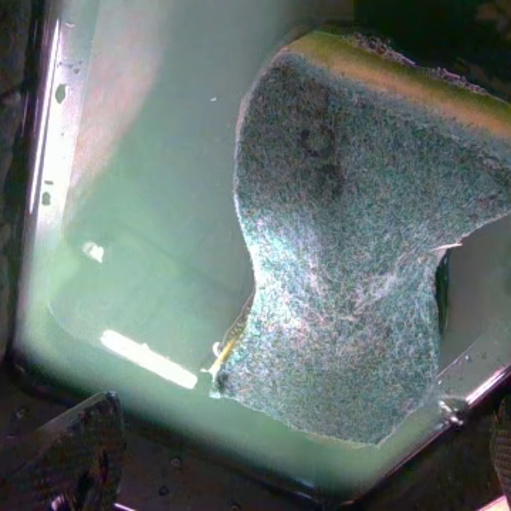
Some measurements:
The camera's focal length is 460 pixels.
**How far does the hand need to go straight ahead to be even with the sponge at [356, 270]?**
Approximately 25 mm.

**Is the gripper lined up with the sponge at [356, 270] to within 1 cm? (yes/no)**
No.

